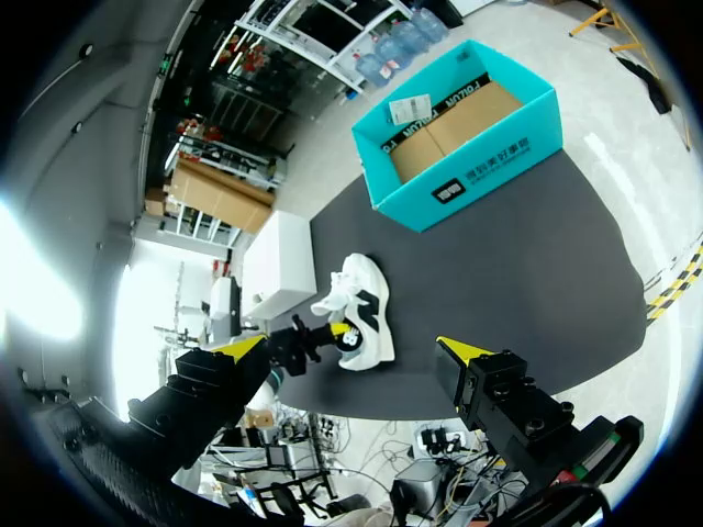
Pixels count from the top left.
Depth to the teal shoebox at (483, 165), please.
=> about 33.0 centimetres
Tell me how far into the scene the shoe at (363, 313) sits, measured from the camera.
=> about 50.0 centimetres
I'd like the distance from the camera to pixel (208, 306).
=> about 288.6 centimetres
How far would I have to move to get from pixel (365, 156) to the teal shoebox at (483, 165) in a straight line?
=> about 26.6 centimetres
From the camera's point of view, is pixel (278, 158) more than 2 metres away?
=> yep
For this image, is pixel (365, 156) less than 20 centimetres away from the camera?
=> nope
